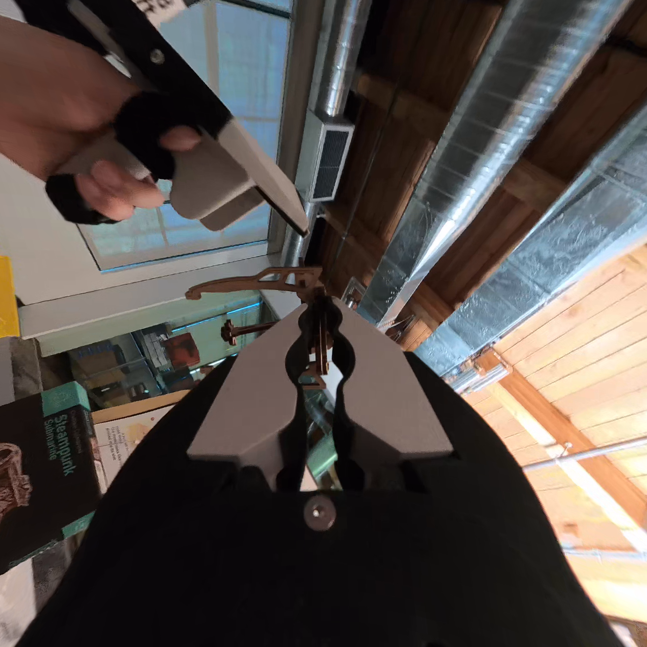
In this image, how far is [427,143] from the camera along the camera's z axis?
237.7cm

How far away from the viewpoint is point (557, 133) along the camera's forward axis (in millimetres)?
1728

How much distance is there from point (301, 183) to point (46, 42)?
9.397 feet

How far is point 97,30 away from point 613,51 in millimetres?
2502

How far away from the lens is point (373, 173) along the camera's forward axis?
292.1 centimetres

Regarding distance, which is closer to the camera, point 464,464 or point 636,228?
point 464,464

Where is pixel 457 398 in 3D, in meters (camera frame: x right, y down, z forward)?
(0.038, 0.021, 0.078)

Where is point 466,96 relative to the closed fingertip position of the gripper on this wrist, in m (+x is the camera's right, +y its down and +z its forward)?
(0.752, -1.176, 1.267)

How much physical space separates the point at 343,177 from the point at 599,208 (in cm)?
258.0

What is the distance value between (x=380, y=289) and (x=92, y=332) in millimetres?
3213

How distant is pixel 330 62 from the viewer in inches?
79.82

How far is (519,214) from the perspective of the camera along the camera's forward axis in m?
2.013

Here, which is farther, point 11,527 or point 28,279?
point 28,279

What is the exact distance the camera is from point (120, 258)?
119.58 inches

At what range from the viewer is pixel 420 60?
222.1cm

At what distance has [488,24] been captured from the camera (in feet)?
6.032

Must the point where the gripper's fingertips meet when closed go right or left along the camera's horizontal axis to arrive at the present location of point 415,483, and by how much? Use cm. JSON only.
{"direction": "right", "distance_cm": 2.2}

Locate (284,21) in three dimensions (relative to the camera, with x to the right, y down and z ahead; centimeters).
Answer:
(-32.9, -255.6, 229.4)

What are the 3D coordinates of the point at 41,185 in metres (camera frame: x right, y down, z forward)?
(-2.247, -1.101, 2.166)

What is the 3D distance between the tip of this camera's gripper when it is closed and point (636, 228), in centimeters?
174.2

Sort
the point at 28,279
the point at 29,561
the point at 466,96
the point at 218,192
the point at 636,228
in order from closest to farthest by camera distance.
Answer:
1. the point at 218,192
2. the point at 29,561
3. the point at 636,228
4. the point at 466,96
5. the point at 28,279

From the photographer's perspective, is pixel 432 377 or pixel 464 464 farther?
pixel 432 377

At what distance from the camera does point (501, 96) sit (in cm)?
131.1

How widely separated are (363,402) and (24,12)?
24.8cm

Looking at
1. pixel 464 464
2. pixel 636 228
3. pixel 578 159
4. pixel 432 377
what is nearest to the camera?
pixel 464 464

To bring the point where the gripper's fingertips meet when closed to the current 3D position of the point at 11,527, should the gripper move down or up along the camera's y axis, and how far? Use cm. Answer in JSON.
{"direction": "down", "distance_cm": 24.6}

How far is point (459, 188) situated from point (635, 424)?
2034mm
